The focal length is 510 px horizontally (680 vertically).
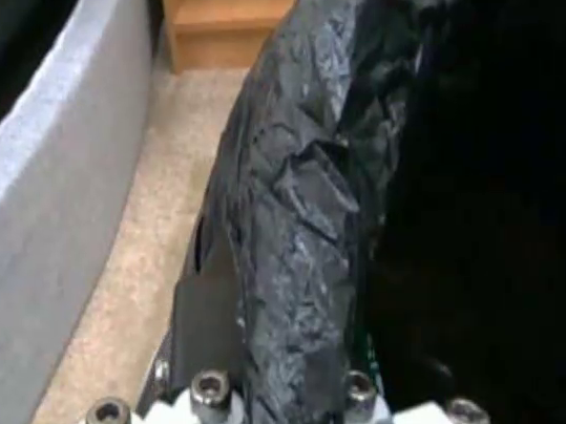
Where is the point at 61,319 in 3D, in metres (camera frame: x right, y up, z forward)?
(-0.237, -0.086, 0.518)

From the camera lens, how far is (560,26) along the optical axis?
182 millimetres

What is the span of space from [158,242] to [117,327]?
0.365 ft

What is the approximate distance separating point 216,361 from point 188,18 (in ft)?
2.660

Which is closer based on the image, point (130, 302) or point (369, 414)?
point (369, 414)

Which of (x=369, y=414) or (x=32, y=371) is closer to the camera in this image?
(x=369, y=414)

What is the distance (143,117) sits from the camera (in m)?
0.767

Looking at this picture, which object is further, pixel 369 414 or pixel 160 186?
pixel 160 186

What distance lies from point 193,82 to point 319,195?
2.607 ft

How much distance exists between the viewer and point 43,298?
48.4cm

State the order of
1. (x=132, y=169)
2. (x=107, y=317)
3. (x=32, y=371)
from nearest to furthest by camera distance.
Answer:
(x=32, y=371)
(x=107, y=317)
(x=132, y=169)

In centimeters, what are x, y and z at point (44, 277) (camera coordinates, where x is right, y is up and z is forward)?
(-23.9, -4.9, 48.4)

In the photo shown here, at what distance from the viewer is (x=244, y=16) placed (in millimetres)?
850

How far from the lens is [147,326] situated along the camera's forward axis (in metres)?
0.556

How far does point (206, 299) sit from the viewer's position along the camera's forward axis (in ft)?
0.375

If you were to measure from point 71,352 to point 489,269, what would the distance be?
44.6 cm

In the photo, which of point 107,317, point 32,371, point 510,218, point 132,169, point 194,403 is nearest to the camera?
point 194,403

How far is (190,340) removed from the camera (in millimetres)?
107

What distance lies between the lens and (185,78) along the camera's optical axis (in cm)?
87.3

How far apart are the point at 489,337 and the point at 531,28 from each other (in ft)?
0.349

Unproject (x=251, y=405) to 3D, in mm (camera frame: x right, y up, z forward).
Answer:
(-6, -27, 93)

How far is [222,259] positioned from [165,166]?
63.4 centimetres

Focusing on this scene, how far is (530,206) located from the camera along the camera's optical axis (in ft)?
0.728
